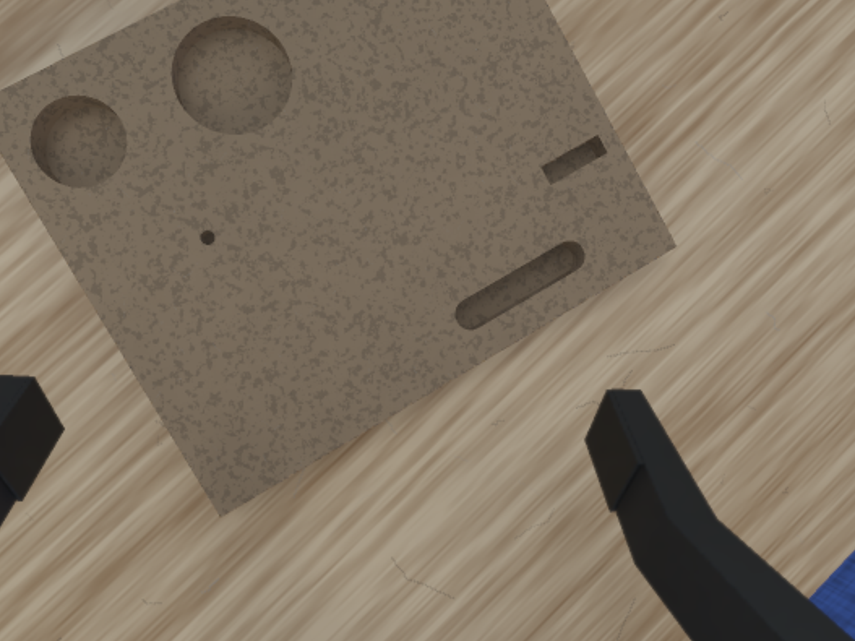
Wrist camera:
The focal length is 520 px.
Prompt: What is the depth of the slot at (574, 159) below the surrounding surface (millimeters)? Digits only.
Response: 8

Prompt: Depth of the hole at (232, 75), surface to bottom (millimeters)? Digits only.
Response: 8

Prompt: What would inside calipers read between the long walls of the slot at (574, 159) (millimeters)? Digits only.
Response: 8

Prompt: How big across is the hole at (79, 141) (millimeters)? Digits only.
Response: 32

